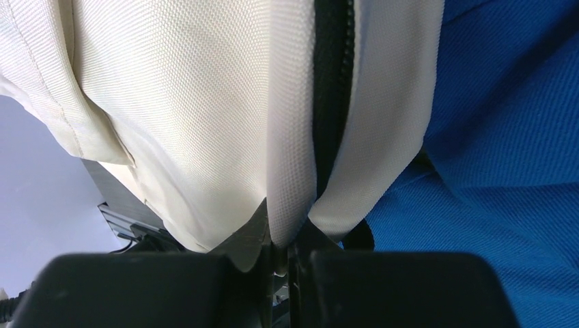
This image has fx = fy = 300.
### How far is the surface at [407, 65] away from the surface at [410, 283], in inches?
3

### How far is the surface at [143, 237] to the surface at [488, 137], in inches?
23

### please estimate depth for the surface at [162, 55]
Use inches.
4

